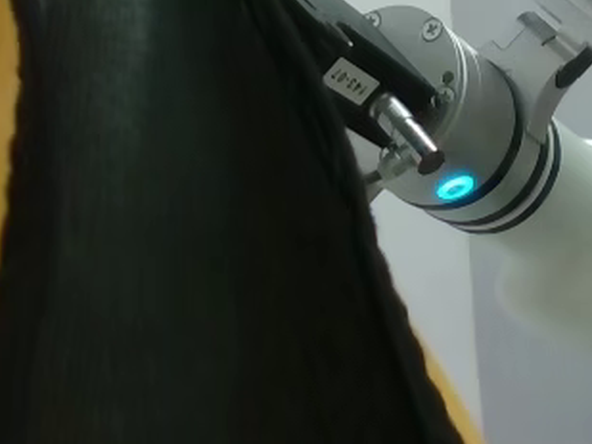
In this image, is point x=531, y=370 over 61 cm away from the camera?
yes
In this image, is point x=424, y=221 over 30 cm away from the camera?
yes
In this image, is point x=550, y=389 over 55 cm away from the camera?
yes
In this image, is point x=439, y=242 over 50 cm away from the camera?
yes
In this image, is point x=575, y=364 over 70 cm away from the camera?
yes
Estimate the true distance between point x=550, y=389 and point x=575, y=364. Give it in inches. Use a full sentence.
The distance from point x=550, y=389 to point x=575, y=364 is 1.6 in.
